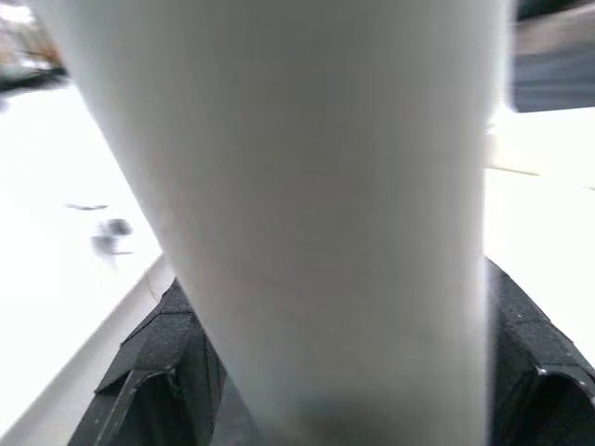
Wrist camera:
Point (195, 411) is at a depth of 65 mm.
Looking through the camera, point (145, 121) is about 49 mm away.
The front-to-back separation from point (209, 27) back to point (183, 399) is 22 mm.
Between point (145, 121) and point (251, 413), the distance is 51 mm.
